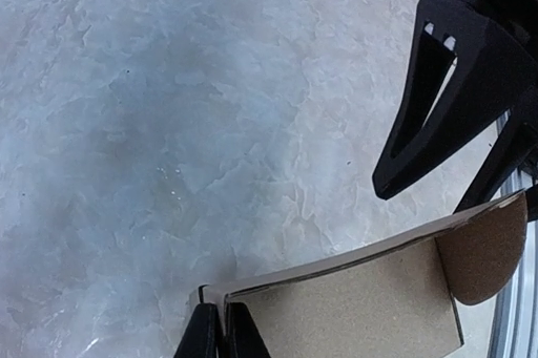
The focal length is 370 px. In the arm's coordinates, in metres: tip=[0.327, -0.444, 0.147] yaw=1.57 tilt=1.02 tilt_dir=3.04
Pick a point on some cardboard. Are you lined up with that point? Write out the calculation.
Cardboard: at (367, 315)
Spot straight below the gripper: (184, 329)
Offset right in the picture: about 0.064 m
Offset up in the picture: about -0.002 m
Picture right, in the arm's axes = (cos(yaw), sin(yaw)) = (cos(1.57), sin(1.57)) = (0.001, 1.000)
Picture up, in the arm's axes = (-sin(yaw), cos(yaw)) = (-1.000, 0.001)
Move = offset right * picture right + offset up * picture up = 0.064 * (0.001, 1.000) + (-0.002) * (-1.000, 0.001) = (0.002, 0.064) m
Goal = tip + move = (0.327, -0.444) + (0.002, 0.064) = (0.329, -0.380) m
Length of the move = sqrt(0.002^2 + 0.064^2) = 0.064 m
Lined up (within 0.02 m)? 0.064 >= 0.02, so no
